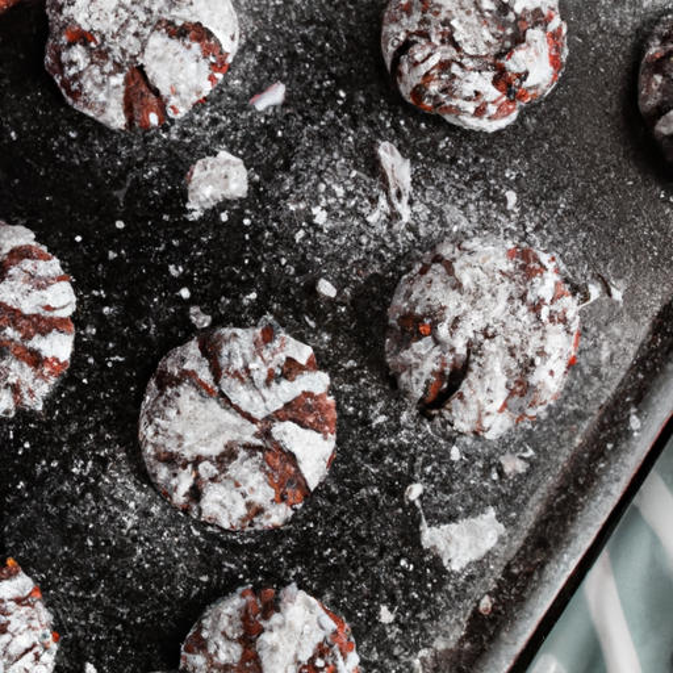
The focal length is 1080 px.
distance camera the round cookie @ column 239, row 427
27.1 centimeters
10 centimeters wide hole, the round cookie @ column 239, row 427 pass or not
Yes
